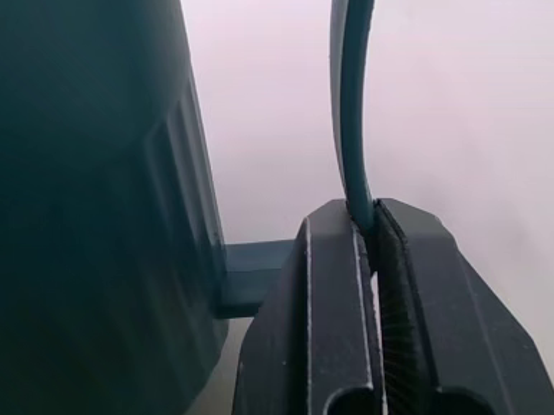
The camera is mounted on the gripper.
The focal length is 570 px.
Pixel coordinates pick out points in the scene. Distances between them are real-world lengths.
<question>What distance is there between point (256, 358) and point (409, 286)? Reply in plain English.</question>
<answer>21mm or so.</answer>
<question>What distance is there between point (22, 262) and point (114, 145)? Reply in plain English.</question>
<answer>18mm or so.</answer>
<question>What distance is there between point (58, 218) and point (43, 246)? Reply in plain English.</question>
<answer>4mm or so.</answer>
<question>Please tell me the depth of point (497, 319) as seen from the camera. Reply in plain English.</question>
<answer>Around 66mm.</answer>
